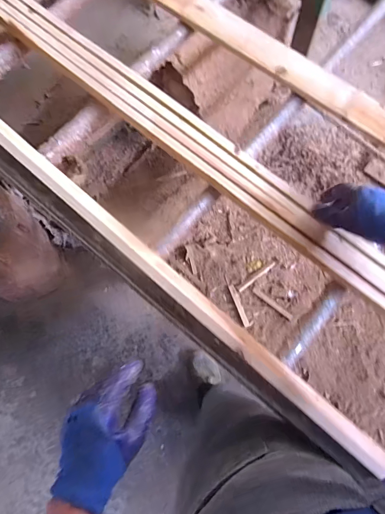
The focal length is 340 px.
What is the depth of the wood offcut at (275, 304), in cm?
139.6
